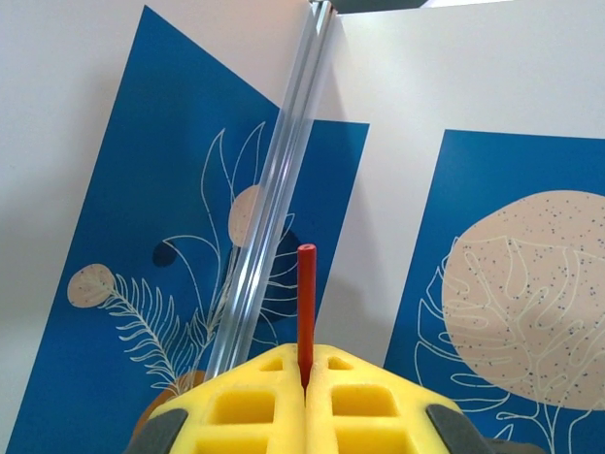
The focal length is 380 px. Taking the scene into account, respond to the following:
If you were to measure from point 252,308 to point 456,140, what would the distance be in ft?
1.26

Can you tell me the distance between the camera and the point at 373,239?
0.53 m

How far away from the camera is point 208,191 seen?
0.52 m

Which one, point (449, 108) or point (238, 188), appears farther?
point (238, 188)

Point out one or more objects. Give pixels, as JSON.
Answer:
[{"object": "red cable", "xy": [307, 294]}]

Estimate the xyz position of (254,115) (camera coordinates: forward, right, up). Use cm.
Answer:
(57.0, -7.1, 16.6)

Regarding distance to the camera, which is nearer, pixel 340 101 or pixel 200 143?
pixel 200 143

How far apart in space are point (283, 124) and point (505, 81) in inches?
12.55

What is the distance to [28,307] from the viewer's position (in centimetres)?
36.6

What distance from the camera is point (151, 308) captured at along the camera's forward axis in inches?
19.03

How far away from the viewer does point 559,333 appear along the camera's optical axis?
0.41 m

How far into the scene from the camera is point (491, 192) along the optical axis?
0.47 meters

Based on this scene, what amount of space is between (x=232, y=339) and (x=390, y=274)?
0.867ft

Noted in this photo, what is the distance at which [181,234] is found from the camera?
49.9cm

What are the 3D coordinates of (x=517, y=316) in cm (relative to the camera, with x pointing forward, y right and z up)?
(42.9, 24.2, -10.1)

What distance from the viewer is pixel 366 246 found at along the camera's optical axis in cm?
53.7

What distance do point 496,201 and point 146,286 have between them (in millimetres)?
442

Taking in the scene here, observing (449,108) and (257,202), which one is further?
(257,202)
